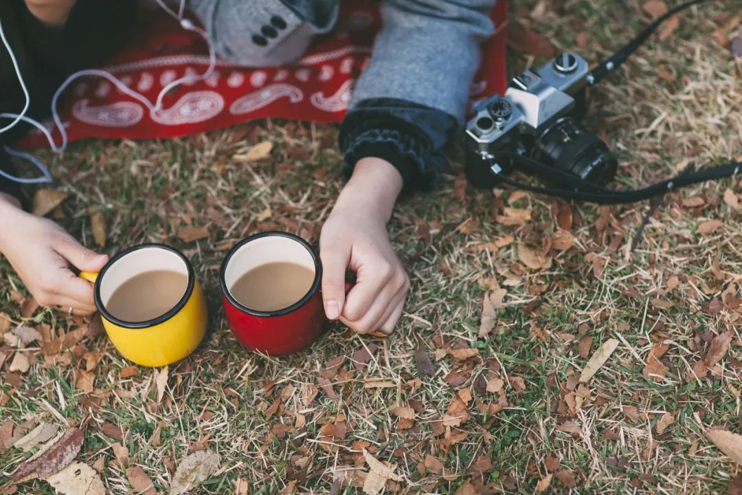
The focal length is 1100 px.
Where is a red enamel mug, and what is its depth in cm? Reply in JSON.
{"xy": [278, 320], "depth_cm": 86.8}
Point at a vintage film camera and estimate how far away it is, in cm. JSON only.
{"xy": [538, 128], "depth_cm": 97.5}
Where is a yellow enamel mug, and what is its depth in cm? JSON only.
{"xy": [161, 327], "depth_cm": 87.5}
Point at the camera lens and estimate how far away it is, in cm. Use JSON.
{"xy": [576, 152], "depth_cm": 96.4}
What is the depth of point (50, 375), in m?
0.939
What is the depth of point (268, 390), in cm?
91.8
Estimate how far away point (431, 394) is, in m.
0.910
